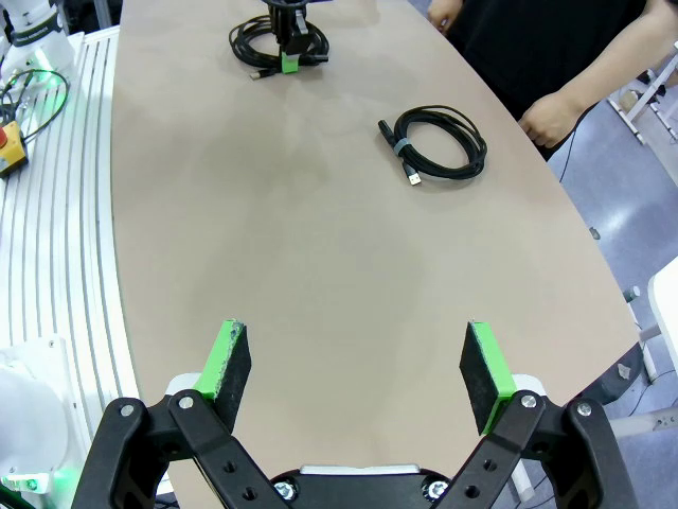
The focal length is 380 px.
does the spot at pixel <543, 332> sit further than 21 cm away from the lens Yes
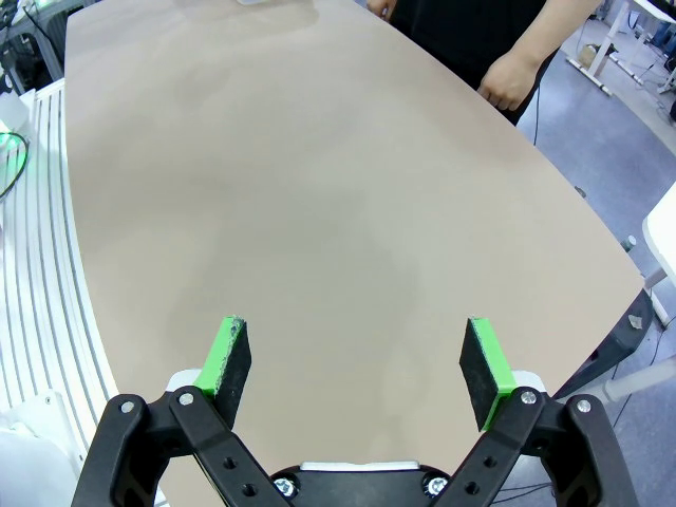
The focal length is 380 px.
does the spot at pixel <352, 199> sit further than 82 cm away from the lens No
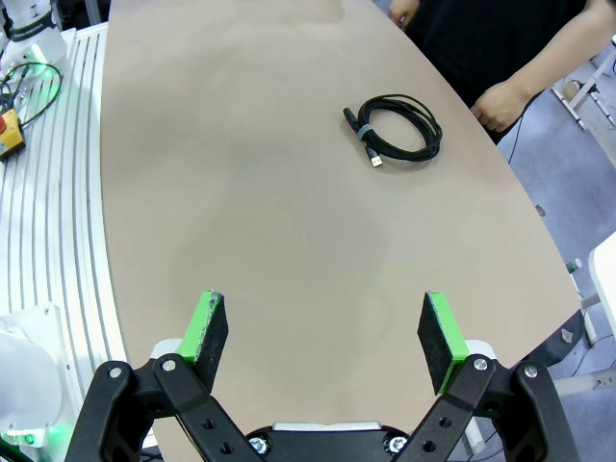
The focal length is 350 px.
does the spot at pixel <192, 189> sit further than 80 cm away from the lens No
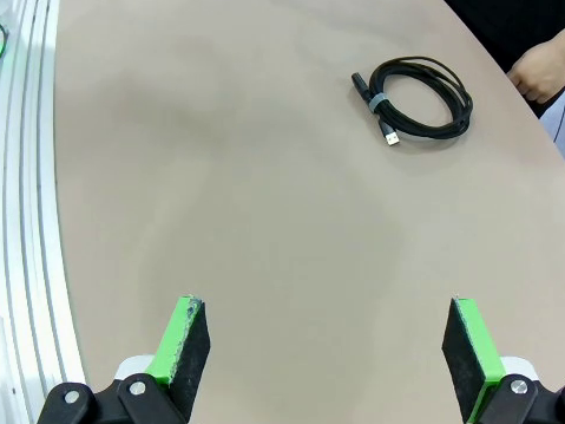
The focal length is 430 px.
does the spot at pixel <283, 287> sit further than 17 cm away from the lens Yes
